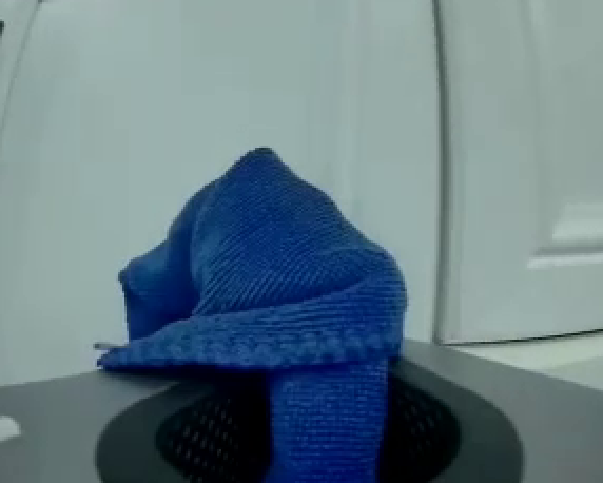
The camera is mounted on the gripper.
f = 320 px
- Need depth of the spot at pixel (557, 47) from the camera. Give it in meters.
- Approx. 0.090 meters
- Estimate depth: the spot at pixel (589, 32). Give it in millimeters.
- Approx. 87 millimeters
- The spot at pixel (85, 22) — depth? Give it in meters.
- Approx. 0.127 meters
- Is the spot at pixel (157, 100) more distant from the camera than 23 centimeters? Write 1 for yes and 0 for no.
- 0
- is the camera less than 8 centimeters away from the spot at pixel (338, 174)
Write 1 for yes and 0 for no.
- 0
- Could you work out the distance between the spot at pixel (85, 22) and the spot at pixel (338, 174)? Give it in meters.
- Approx. 0.160 meters
